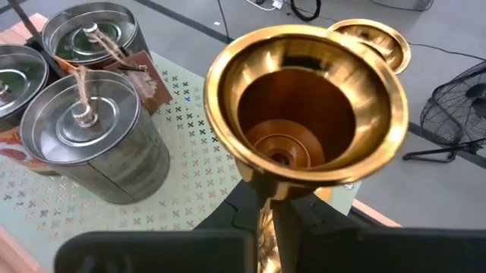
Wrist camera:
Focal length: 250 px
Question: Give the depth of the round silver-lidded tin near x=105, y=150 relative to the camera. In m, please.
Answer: That's 0.152m.

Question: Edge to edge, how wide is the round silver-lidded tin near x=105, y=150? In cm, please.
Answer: Something like 7.3cm.

